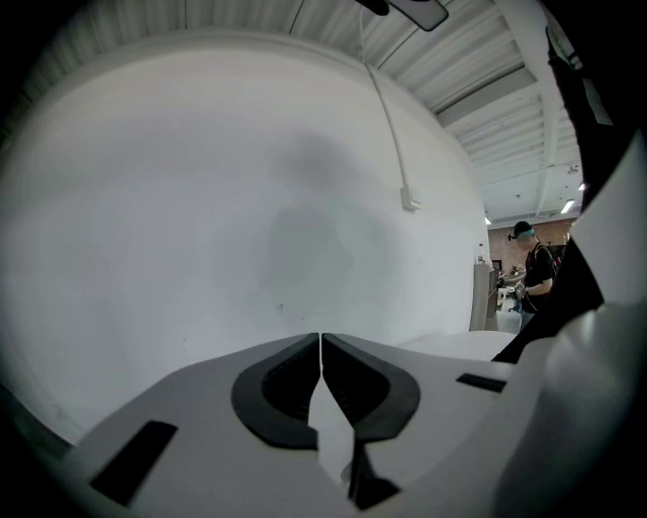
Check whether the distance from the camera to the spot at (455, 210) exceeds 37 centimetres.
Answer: yes
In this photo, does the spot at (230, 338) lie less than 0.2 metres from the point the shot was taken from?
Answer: no
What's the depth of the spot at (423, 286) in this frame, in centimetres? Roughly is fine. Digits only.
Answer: 56
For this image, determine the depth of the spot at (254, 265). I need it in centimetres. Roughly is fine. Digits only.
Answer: 31
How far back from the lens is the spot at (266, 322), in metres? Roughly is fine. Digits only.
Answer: 0.32
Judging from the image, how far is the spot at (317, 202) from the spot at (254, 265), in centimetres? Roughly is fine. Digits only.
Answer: 22
